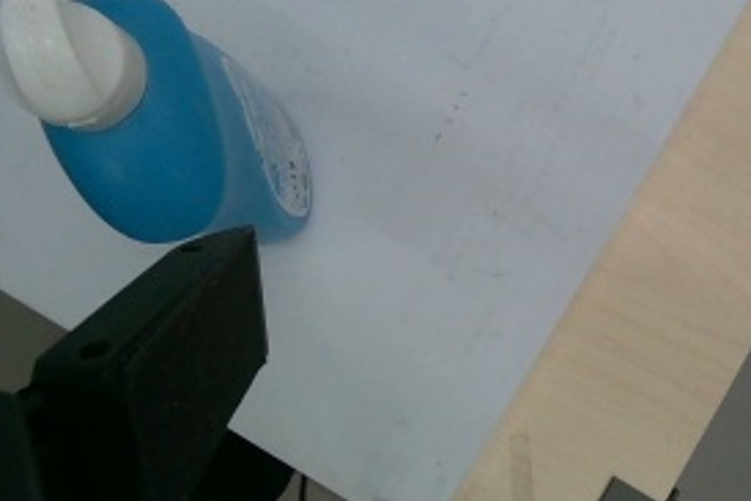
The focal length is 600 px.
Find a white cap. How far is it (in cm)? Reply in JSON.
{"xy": [75, 56], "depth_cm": 15.5}
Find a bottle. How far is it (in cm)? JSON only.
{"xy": [171, 135], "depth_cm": 18.2}
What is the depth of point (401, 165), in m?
0.351
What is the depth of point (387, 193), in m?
0.350
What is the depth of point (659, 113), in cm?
36.0
